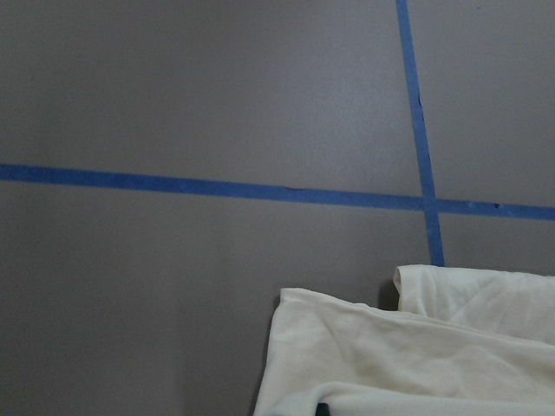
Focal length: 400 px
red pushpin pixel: not in frame
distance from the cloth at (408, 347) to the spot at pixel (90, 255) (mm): 188
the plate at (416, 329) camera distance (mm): plate not found
